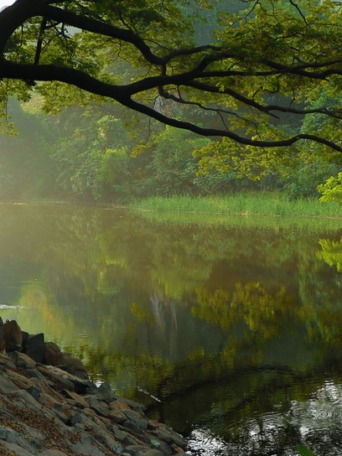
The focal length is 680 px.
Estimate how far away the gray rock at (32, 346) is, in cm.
723.8
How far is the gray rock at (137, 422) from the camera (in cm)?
610.5
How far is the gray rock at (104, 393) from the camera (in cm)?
668.4
